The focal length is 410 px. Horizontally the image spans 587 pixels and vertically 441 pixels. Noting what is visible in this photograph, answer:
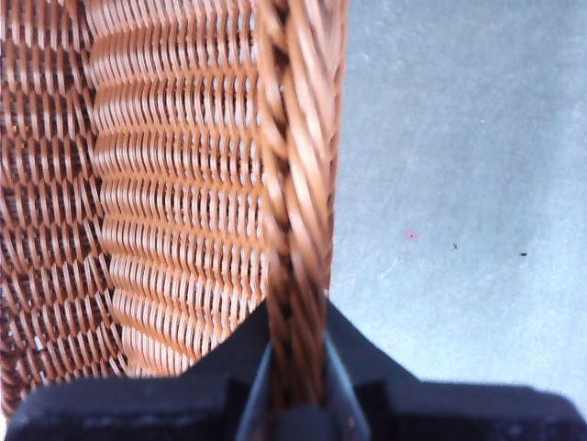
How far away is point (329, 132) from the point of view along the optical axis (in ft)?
0.291

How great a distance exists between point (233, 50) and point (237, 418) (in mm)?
152

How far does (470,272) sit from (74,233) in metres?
0.303

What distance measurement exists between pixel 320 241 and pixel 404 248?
0.299 m

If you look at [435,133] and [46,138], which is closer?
[46,138]

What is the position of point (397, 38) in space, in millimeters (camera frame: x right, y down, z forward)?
(92, -173, 397)

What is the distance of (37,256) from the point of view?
0.750 ft

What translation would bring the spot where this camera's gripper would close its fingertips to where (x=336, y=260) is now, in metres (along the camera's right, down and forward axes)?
(0.034, 0.013, 0.258)

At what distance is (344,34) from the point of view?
0.090m

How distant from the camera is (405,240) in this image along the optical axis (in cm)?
37.6

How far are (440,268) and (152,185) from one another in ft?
0.847

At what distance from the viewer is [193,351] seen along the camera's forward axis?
20.0cm

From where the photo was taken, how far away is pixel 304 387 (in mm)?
98

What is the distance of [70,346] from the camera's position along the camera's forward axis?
23.4 cm

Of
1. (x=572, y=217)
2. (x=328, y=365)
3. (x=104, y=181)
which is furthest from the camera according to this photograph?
(x=572, y=217)

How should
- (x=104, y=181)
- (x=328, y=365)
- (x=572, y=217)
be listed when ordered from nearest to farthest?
(x=328, y=365) → (x=104, y=181) → (x=572, y=217)

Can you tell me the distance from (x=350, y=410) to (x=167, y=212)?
0.537 feet

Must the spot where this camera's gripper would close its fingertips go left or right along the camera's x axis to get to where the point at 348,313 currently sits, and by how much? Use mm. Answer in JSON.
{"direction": "right", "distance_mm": 45}

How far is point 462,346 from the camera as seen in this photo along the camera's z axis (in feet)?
1.161

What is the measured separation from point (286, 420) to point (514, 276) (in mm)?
323

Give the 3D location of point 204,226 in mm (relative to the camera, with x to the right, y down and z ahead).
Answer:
(-45, 3, 193)

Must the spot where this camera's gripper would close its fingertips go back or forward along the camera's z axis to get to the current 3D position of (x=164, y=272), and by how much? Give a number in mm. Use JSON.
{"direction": "forward", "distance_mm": 80}

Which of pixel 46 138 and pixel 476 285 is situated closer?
pixel 46 138

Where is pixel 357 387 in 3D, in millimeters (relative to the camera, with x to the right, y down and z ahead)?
(9, 27, 67)

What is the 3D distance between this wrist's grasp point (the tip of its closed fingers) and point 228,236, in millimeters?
62

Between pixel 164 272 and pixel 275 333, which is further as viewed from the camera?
pixel 164 272

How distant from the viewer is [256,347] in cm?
9.1
